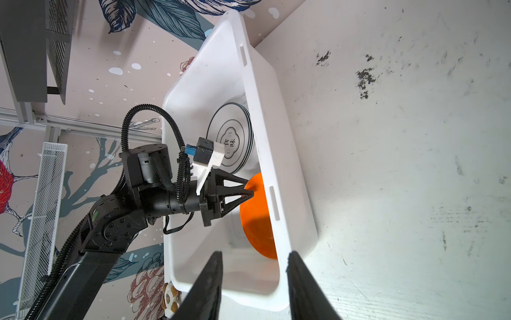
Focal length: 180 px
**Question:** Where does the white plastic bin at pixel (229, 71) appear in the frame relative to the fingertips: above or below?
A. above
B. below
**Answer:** A. above

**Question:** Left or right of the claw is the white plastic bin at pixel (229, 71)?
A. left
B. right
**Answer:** A. left

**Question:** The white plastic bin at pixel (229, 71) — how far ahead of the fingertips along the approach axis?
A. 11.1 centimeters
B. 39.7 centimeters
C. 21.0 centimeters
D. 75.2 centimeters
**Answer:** B. 39.7 centimeters

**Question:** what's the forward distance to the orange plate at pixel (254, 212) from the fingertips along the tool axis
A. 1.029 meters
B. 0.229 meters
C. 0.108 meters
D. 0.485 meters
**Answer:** B. 0.229 meters

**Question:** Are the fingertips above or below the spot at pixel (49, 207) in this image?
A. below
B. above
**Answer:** A. below

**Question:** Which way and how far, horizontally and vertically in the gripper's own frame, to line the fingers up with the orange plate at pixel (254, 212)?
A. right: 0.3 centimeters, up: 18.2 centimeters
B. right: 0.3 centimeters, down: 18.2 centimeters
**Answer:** B. right: 0.3 centimeters, down: 18.2 centimeters

